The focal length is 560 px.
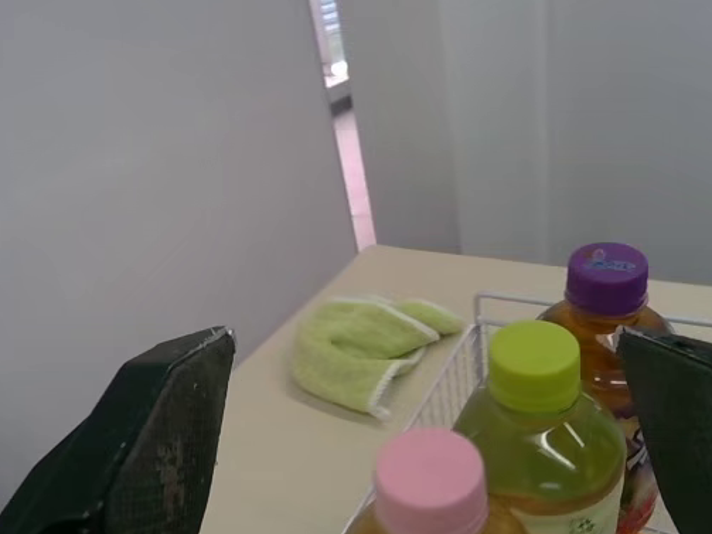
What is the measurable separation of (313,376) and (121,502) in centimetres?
55.0

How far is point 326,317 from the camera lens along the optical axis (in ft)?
2.18

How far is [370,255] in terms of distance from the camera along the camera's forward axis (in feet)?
2.96

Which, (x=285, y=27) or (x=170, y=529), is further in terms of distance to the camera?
(x=285, y=27)

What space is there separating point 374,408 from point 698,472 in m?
0.50

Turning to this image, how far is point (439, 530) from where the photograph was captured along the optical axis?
0.14 m

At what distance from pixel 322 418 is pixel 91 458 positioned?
0.55m

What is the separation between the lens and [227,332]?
0.326 ft

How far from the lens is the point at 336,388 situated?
0.58 metres

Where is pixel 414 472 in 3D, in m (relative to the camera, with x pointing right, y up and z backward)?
(0.015, -0.054, -0.143)

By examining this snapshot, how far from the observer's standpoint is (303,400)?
0.63 metres

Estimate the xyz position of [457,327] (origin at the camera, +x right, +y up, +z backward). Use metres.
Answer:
(0.118, -0.071, -0.640)

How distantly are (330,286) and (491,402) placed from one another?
65.8 cm

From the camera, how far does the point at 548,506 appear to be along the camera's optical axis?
0.18 meters

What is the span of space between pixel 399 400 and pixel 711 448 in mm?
528

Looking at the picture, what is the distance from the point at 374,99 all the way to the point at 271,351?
478 mm

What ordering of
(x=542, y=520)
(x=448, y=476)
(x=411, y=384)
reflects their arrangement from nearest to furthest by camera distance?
(x=448, y=476) < (x=542, y=520) < (x=411, y=384)

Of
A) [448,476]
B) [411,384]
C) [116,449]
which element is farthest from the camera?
[411,384]

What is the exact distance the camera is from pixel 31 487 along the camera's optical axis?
0.06 meters

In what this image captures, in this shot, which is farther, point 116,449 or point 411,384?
point 411,384

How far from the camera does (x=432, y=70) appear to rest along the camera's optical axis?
34.04 inches

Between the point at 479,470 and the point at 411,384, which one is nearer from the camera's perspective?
the point at 479,470

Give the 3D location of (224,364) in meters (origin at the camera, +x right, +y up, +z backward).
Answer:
(-0.022, -0.017, -0.095)
